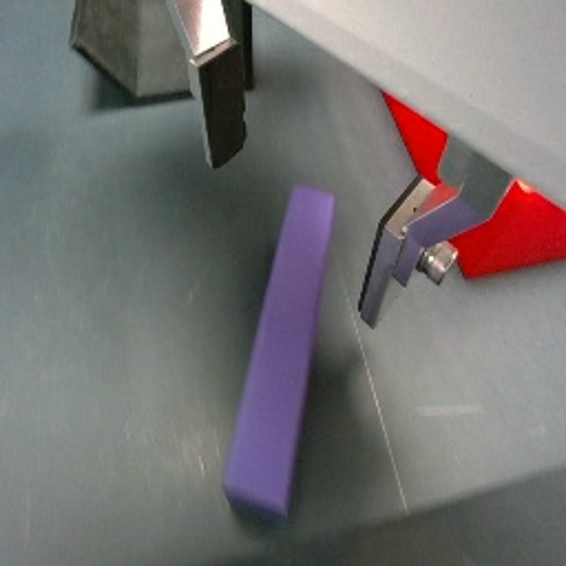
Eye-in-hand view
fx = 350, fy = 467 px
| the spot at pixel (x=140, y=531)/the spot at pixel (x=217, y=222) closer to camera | the spot at pixel (x=140, y=531) |
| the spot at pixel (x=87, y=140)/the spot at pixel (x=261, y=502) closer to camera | the spot at pixel (x=261, y=502) |
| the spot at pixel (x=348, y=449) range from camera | 14 cm |
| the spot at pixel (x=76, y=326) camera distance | 16 cm |
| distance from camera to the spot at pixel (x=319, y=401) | 15 cm |
